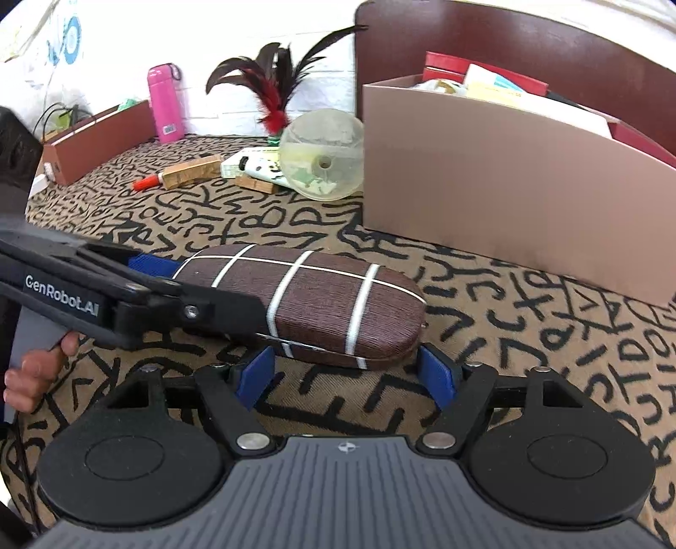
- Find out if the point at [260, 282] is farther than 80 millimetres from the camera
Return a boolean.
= true
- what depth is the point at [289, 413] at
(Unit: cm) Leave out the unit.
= 13.4
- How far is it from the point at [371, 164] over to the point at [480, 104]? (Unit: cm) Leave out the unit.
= 9.3
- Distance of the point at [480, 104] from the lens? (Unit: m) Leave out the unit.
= 0.164
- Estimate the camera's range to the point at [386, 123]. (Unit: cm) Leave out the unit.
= 20.0
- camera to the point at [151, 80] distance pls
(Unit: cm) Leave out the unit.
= 50.6
